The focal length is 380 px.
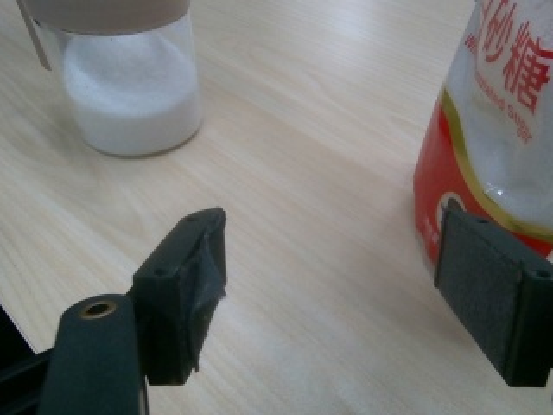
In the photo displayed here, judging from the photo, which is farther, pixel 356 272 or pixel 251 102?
pixel 251 102

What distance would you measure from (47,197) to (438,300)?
0.680ft

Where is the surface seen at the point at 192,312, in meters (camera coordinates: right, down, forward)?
(-0.016, 0.020, 0.074)

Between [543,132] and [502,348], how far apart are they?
7.3cm

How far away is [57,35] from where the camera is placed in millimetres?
182

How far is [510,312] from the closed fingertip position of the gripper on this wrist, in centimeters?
5.3

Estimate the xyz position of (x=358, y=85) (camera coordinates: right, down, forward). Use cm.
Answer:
(6.8, -10.0, 30.4)

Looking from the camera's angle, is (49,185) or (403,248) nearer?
(403,248)

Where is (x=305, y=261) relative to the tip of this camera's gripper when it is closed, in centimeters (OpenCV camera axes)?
(-0.1, 2.0, 7.1)

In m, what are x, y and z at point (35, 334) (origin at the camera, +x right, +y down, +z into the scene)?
(-0.096, 0.051, 0.155)

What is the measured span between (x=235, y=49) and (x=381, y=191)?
8.11 inches

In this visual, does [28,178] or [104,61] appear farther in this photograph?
[28,178]

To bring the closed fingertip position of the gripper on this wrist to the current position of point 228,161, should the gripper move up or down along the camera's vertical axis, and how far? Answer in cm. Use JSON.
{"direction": "up", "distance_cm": 3.5}

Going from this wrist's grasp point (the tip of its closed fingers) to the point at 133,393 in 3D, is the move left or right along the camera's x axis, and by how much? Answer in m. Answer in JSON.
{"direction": "left", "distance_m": 0.034}

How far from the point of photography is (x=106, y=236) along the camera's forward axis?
191mm

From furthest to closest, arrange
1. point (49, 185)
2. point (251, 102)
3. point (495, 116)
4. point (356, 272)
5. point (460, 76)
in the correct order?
point (251, 102) > point (49, 185) > point (356, 272) > point (460, 76) > point (495, 116)

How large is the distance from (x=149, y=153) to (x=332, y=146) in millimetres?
115

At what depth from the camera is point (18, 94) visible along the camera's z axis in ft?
0.913

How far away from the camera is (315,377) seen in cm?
14.4

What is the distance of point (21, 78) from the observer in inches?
11.53

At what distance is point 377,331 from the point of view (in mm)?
158

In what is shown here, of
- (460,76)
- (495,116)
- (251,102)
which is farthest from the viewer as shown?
(251,102)

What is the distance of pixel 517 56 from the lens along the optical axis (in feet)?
0.368

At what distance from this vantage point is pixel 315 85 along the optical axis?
30.2 centimetres

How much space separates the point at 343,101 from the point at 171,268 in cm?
24.6

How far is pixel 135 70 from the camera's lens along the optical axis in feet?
0.647

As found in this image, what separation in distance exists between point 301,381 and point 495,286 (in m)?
0.092
